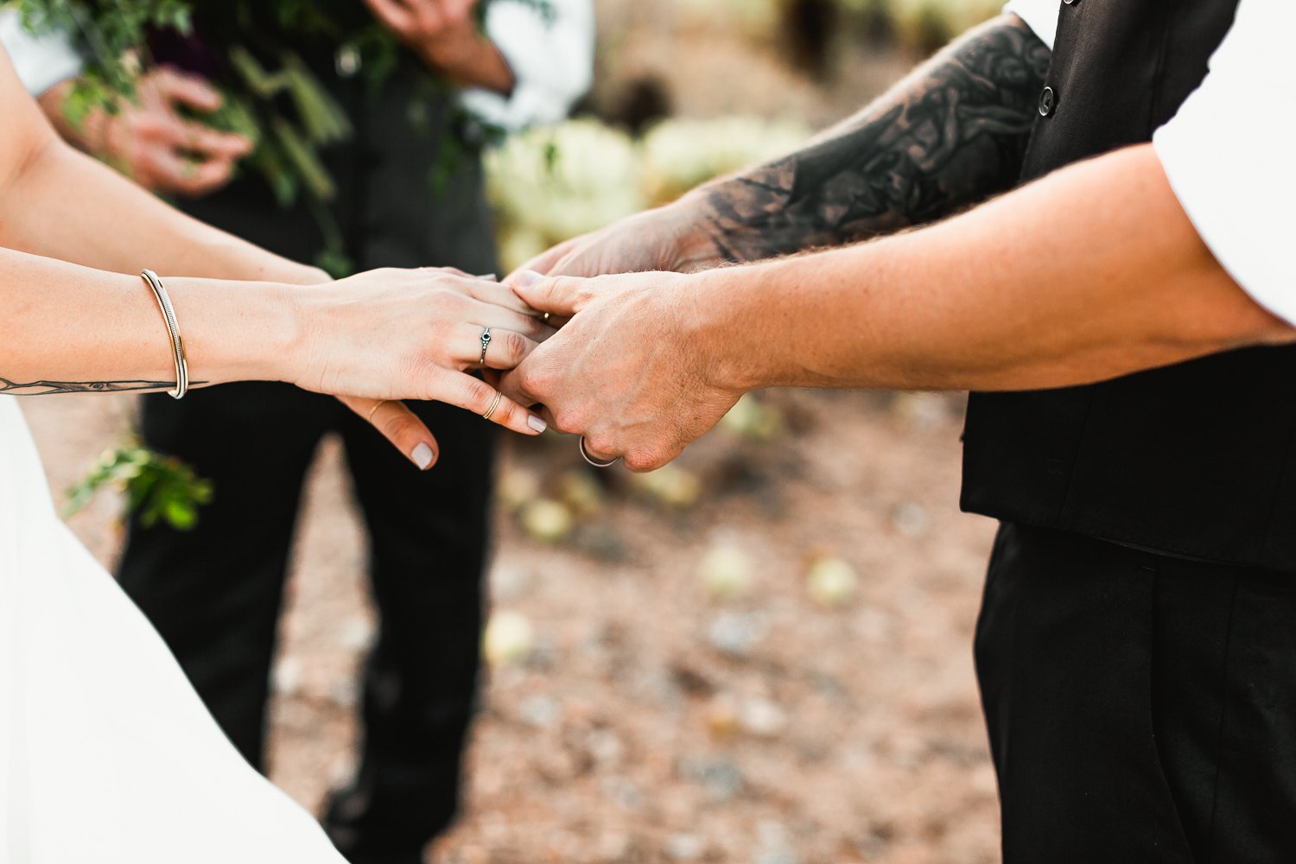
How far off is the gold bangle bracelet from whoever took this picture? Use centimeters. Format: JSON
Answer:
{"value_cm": 62.0}
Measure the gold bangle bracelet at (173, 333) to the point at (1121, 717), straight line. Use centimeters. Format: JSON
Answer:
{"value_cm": 52.5}
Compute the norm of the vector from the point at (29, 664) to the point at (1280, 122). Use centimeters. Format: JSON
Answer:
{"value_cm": 64.3}
